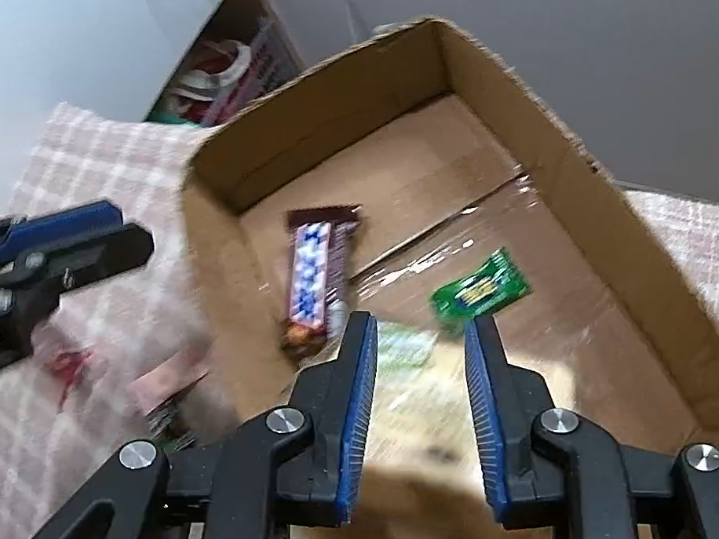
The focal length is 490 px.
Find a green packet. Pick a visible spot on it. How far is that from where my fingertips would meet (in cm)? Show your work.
Where the fingertips would meet: pixel (419, 340), depth ≈ 12.9 cm
Green packet: pixel (498, 282), depth ≈ 23.2 cm
Forward = object depth - fingertip depth = 23.2 - 12.9 = 10.3 cm
Right of the fingertips ≈ 3.9 cm
Down from the fingertips ≈ 0.0 cm
Distance = sqrt(forward^2 + right^2 + down^2) = sqrt(10.3^2 + 3.9^2 + 0.0^2) = 11.0 cm
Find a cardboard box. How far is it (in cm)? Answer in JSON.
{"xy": [414, 126], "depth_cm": 28.5}
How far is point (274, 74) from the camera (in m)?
0.826
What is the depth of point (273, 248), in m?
0.267
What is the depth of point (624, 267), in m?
0.202
